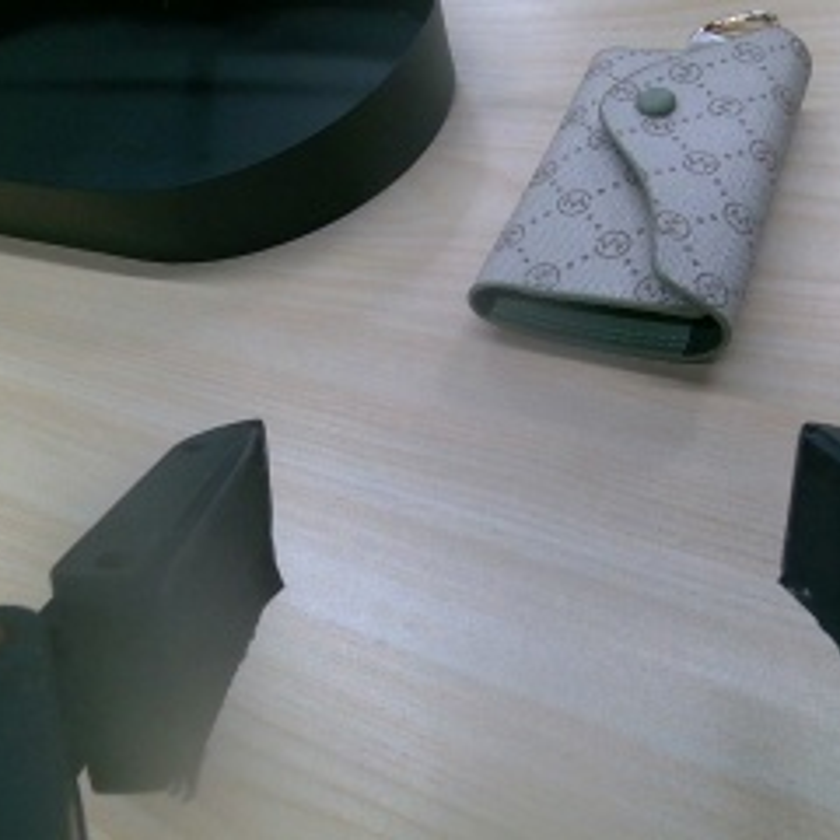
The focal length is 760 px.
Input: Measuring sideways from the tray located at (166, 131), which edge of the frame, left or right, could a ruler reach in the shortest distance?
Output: left
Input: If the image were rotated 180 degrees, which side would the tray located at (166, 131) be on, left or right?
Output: right
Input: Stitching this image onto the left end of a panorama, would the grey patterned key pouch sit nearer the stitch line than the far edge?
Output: yes
